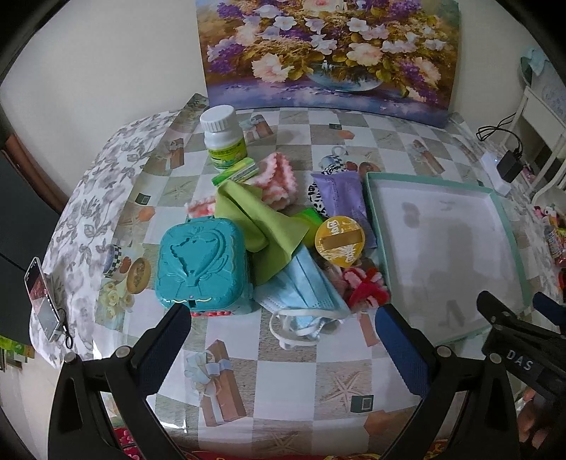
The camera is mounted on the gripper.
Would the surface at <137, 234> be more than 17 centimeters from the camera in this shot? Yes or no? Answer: Yes.
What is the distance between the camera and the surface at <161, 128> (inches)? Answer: 17.2 inches.
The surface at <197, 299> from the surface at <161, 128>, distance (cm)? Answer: 50.2 centimeters.
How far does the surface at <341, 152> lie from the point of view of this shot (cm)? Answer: 34.1 centimeters.
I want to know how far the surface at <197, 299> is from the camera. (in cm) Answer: 15.5 centimeters.
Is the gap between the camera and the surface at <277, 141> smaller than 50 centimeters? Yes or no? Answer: Yes.
